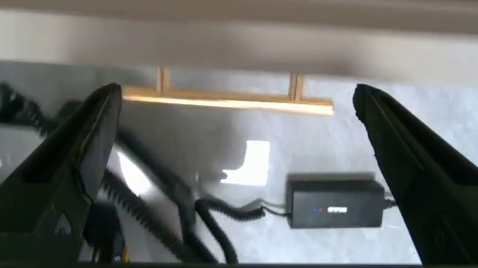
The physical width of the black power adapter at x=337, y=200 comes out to 10.8 centimeters.
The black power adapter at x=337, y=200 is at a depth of 70.5 centimeters.
